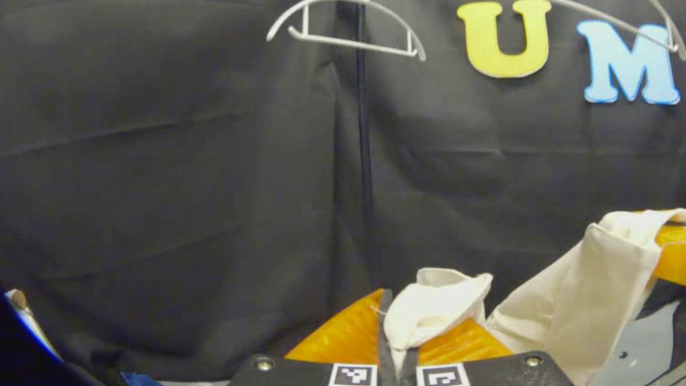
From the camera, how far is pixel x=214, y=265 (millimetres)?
876mm.
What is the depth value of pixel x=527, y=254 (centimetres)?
85.2cm.
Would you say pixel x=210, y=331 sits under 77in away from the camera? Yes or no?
Yes.
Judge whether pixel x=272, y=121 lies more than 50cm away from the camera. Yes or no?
Yes.
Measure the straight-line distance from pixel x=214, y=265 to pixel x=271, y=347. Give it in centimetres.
47.9cm.
